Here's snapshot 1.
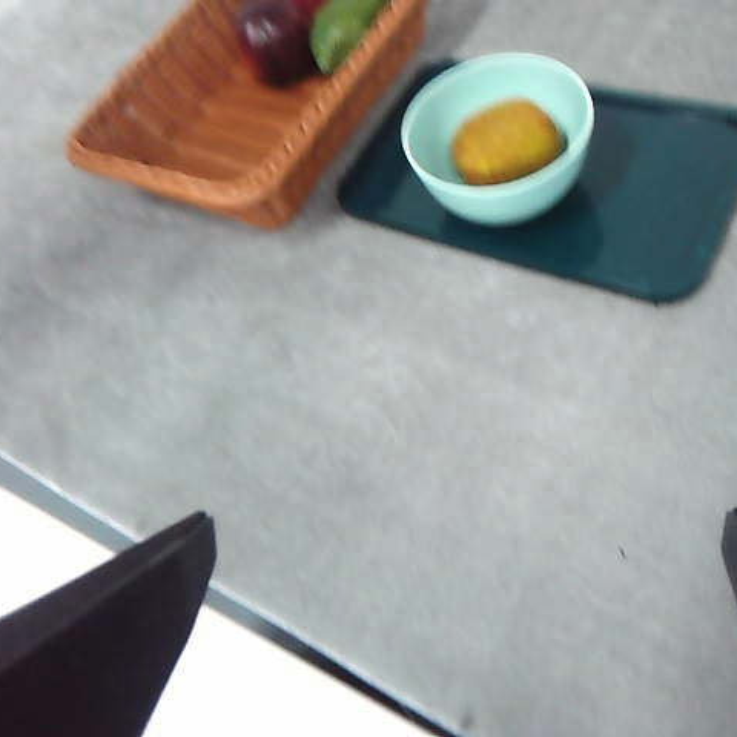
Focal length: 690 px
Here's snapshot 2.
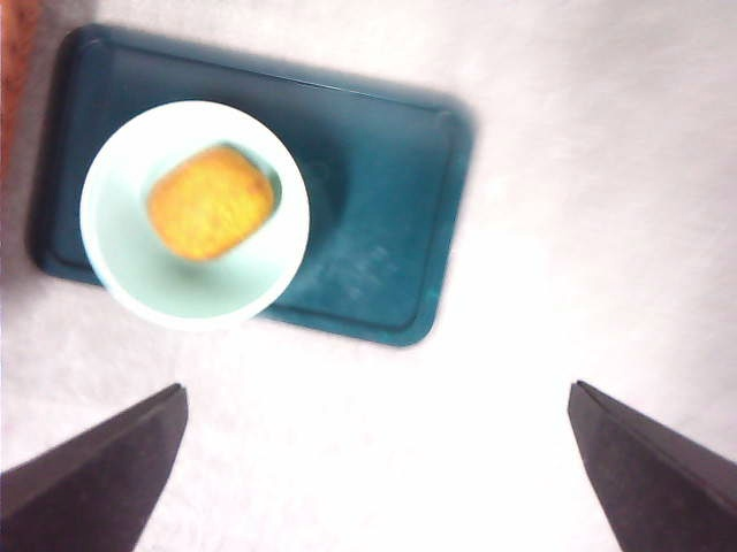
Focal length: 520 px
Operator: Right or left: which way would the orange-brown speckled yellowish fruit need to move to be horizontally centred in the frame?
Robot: right
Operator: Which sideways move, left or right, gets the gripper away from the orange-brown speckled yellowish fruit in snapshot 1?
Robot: left
